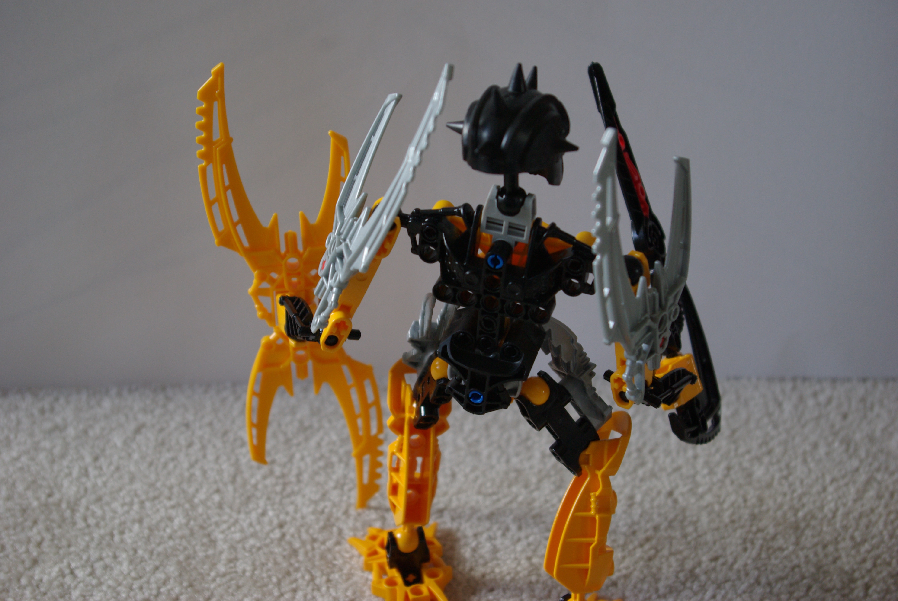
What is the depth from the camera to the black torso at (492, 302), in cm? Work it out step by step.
Opposite edges: (481, 204), (481, 413)
Actual size parallel to the image plane ≈ 6.8 cm
Size in the image = 413 - 204 = 209 px
Focal length ≈ 1420 px
Depth = focal length · actual size / size in the image = 1420 · 6.8 / 209 = 46.2 cm
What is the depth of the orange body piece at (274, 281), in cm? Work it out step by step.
Opposite edges: (215, 65), (266, 463)
Actual size parallel to the image plane ≈ 15.2 cm
Size in the image = √((266 - 215)² + (463 - 65)²) = 401 px
Depth = focal length · actual size / size in the image = 1420 · 15.2 / 401 = 53.8 cm
